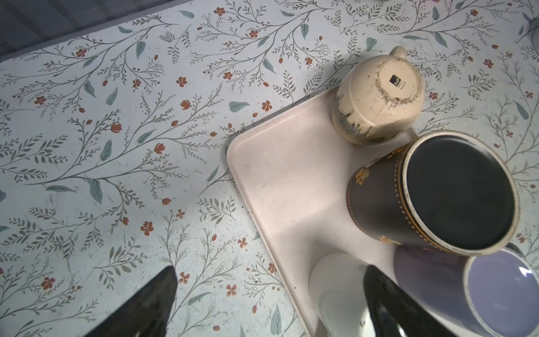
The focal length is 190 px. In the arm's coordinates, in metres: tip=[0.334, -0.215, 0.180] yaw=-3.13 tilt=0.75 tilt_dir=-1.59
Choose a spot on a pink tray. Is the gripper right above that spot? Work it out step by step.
Pink tray: pixel (292, 164)
Going straight down, the gripper lands at: (266, 245)
Gap right in the image ≈ 0.039 m
Gap up in the image ≈ 0.105 m
Image right, in the arm's axes = (cos(yaw), sin(yaw)) = (cos(-3.13), sin(-3.13)) = (-1.000, -0.012)
Image up, in the arm's axes = (-sin(yaw), cos(yaw)) = (0.012, -1.000)
Move = gap right · image right + gap up · image up = 0.039 · (-1.000, -0.012) + 0.105 · (0.012, -1.000) = (-0.038, -0.105) m
Goal = tip + move = (0.334, -0.215) + (-0.038, -0.105) = (0.296, -0.320) m
Length of the move = √((-0.038)² + (-0.105)²) = 0.112 m
Lined up (within 0.02 m)? 0.112 ≥ 0.02, so no
